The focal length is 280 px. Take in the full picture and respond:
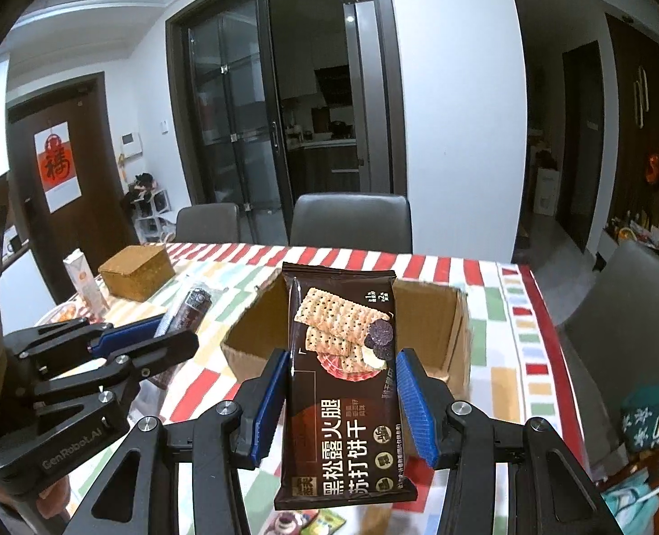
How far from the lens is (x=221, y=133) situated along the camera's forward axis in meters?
1.697

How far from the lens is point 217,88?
4.975ft

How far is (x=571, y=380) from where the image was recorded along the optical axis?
283mm

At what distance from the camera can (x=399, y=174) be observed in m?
1.325

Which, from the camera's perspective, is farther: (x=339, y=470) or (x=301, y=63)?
(x=301, y=63)

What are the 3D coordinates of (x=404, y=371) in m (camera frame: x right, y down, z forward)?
(0.030, 0.041, 0.102)

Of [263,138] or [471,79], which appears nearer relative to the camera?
[471,79]

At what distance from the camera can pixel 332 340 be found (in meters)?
0.121

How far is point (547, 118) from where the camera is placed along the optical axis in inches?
88.60

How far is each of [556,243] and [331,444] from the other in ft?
9.866

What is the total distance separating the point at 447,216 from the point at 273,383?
1.423 metres

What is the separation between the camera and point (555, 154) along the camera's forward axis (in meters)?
2.321

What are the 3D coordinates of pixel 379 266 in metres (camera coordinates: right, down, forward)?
(0.118, -0.002, 0.650)

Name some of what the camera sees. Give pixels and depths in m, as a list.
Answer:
- cracker pack (344,384): 0.110 m

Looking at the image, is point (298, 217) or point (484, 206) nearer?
point (298, 217)

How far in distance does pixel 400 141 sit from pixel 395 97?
223mm

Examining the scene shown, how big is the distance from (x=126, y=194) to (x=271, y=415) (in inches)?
99.42

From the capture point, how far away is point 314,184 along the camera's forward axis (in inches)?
145.89
